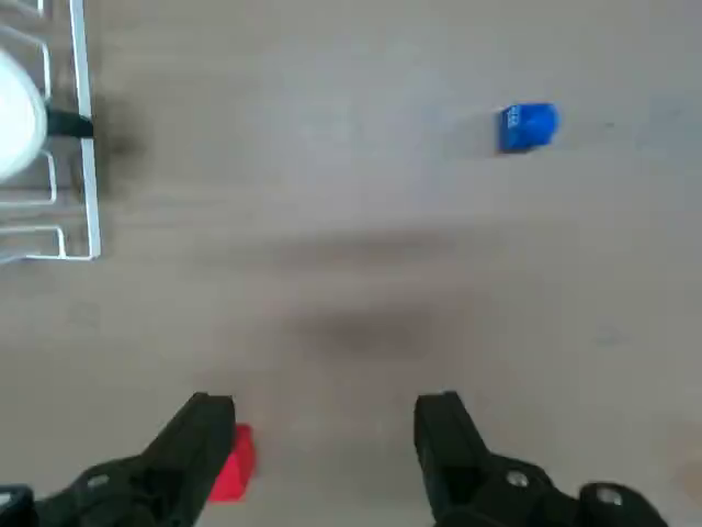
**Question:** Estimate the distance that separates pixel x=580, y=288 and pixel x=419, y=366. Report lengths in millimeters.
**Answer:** 164 mm

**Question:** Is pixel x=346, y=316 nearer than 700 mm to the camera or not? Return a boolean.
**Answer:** True

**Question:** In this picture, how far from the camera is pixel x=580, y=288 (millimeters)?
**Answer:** 385 mm

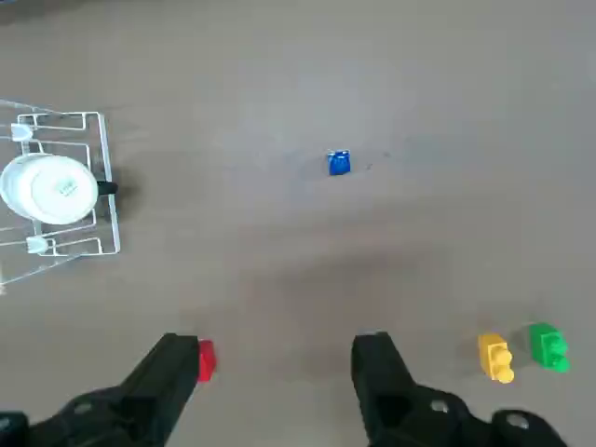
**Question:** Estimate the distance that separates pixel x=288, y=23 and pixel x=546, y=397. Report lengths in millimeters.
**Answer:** 769 mm

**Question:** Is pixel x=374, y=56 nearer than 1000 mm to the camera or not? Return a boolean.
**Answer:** True

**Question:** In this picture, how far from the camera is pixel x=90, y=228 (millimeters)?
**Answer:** 599 mm

